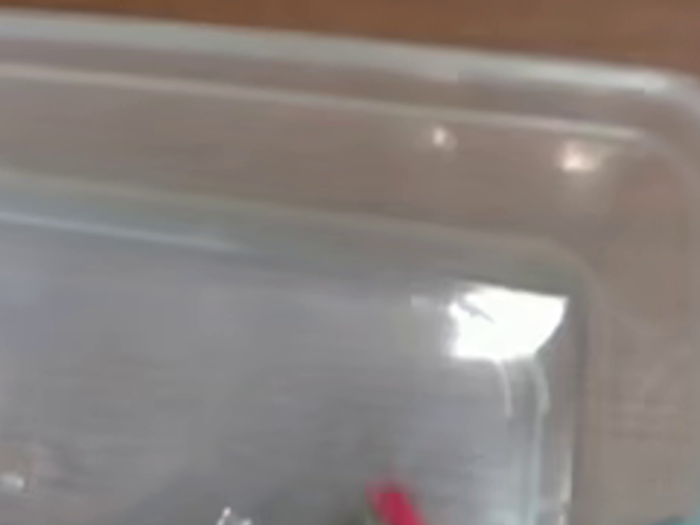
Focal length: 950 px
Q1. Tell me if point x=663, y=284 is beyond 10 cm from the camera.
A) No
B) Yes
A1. B) Yes

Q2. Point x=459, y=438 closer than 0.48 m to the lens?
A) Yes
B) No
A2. A) Yes

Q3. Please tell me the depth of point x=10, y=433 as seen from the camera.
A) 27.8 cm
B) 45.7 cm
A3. A) 27.8 cm

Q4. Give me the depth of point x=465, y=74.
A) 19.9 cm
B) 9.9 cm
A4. A) 19.9 cm

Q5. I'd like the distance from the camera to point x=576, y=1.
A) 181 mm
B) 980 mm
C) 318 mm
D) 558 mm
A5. C) 318 mm

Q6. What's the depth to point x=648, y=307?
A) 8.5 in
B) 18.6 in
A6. A) 8.5 in

